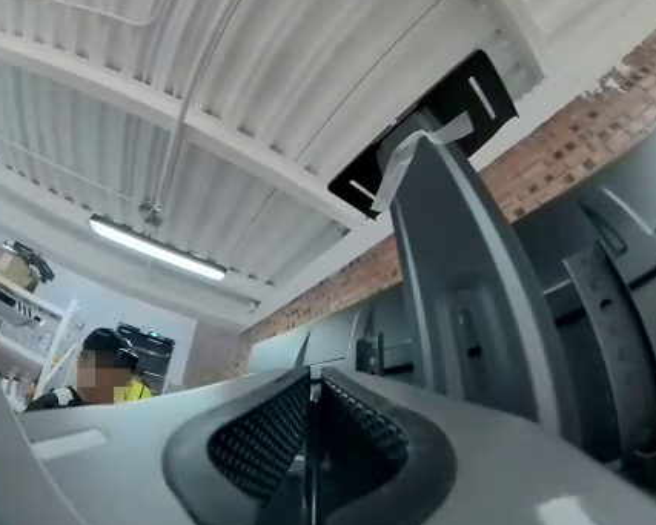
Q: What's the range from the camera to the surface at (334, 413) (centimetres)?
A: Around 9.2cm
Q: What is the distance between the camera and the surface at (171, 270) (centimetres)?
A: Around 240.7cm
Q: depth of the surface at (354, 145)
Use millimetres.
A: Around 1333mm
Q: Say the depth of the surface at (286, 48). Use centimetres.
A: Around 89.1cm
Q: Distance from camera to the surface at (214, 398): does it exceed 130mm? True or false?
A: False
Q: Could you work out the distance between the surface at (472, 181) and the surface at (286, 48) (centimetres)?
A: Around 129.4cm
